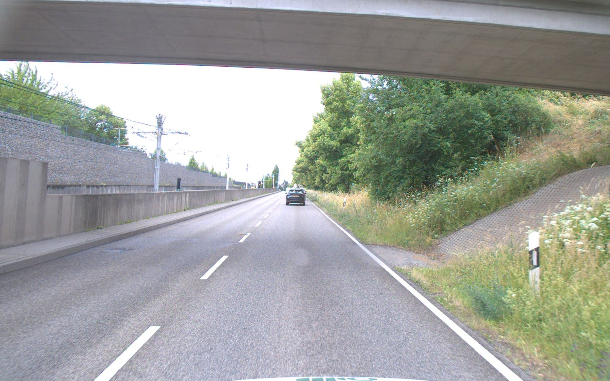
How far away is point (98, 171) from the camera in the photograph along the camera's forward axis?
4030cm

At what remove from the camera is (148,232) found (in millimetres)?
17172

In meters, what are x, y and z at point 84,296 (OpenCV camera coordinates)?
(-3.15, 1.45, 7.17)

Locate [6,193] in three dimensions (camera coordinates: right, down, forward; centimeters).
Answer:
(-621, 13, 1050)

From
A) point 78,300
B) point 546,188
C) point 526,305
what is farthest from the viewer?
point 546,188

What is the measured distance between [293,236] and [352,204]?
10299mm

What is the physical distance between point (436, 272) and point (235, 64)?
27.7 feet

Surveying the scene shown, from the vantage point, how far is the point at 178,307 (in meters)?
6.56

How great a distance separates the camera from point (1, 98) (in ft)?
199

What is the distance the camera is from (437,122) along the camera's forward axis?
780 inches

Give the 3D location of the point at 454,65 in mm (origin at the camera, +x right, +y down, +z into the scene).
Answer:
(3923, -3164, 13926)

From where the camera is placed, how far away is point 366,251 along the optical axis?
12.9m

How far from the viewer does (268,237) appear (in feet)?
52.7

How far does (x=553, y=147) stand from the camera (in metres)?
18.7

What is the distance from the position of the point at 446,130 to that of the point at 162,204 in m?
12.6

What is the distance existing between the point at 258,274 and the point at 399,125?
13.6 meters

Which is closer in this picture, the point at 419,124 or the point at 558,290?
the point at 558,290

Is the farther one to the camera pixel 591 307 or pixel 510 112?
pixel 510 112

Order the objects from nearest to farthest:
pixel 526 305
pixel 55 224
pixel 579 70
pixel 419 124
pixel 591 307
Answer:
pixel 591 307 < pixel 526 305 < pixel 55 224 < pixel 579 70 < pixel 419 124

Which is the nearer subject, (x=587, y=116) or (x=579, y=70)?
(x=579, y=70)

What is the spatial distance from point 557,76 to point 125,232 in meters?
13.1

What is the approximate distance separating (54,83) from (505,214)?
54.8m

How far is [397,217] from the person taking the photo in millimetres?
17049
